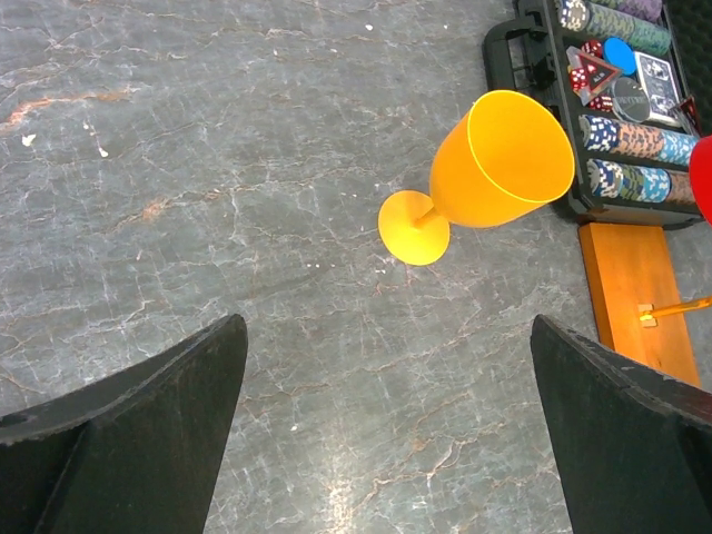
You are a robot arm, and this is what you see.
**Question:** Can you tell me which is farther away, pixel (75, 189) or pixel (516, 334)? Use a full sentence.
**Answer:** Between pixel (75, 189) and pixel (516, 334), the greater distance from the camera belongs to pixel (516, 334).

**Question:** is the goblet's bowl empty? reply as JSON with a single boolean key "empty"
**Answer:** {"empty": true}

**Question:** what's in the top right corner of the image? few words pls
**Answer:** open black poker chip case

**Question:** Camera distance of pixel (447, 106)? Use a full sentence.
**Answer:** From the viewpoint of this photo, pixel (447, 106) is 508 mm away.

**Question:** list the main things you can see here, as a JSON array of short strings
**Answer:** ["yellow-orange plastic goblet", "black case with poker chips and dice", "orange wooden block with a peg", "red object at the right edge", "gray marbled surface"]

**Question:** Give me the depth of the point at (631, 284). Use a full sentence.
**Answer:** Looking through the camera, the point at (631, 284) is about 504 mm away.

